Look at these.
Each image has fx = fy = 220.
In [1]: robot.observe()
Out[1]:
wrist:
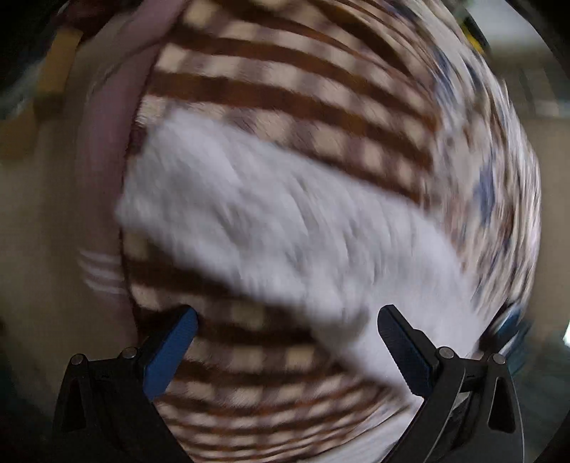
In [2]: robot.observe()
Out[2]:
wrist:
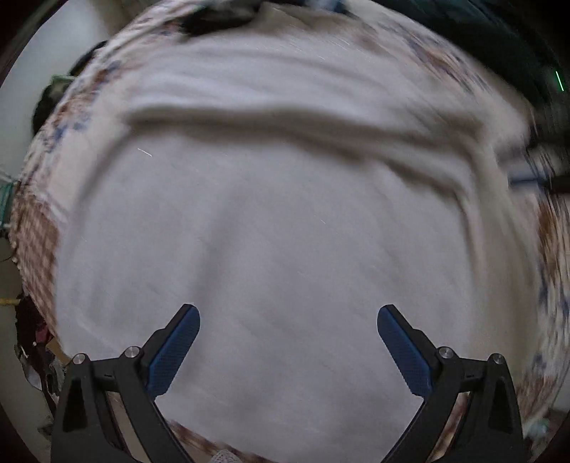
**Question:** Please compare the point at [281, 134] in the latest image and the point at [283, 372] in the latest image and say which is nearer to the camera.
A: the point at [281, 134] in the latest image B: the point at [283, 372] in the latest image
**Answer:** B: the point at [283, 372] in the latest image

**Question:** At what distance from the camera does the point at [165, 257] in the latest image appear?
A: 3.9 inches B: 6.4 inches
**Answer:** B: 6.4 inches

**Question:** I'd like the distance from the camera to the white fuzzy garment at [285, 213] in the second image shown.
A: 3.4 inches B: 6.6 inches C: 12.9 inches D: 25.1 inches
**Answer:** B: 6.6 inches

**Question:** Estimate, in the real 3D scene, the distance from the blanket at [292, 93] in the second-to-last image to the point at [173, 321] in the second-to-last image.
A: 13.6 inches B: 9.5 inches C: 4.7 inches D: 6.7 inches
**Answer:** C: 4.7 inches

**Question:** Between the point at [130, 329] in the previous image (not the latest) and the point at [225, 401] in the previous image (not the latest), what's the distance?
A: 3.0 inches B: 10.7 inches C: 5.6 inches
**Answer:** A: 3.0 inches

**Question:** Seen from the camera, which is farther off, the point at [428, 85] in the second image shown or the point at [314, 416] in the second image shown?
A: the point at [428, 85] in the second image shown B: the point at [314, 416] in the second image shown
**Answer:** A: the point at [428, 85] in the second image shown

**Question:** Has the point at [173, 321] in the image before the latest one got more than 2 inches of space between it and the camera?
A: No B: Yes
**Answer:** B: Yes

